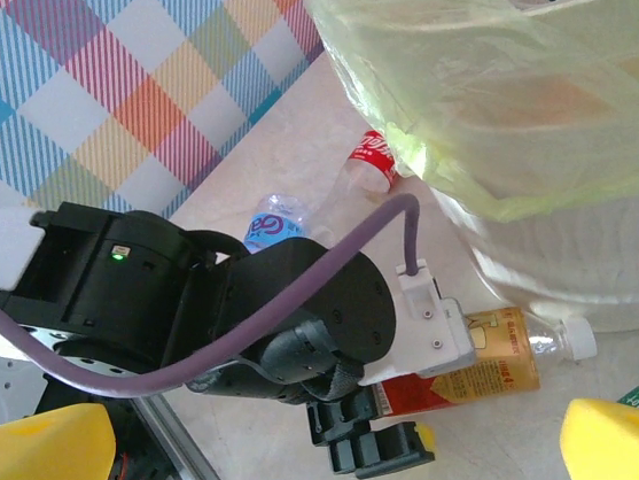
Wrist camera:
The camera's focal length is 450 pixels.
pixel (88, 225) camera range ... 213 mm
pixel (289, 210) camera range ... 537 mm
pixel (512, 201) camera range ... 225 mm
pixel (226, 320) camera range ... 203 mm
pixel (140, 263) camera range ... 207 mm
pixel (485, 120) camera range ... 194 mm
